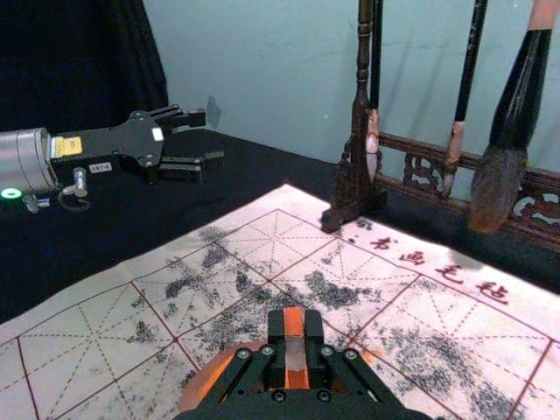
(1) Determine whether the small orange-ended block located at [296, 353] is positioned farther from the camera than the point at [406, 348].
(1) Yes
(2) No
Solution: 2
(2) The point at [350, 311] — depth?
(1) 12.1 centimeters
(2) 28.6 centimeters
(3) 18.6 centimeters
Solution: 2
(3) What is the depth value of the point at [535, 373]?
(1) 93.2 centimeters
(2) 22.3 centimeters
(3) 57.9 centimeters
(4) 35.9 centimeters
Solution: 2
